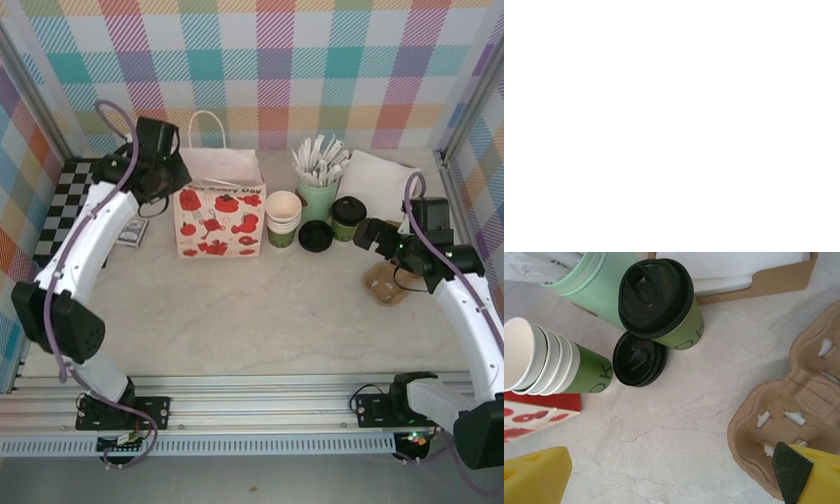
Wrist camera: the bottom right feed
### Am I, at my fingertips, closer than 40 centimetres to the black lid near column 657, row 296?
yes

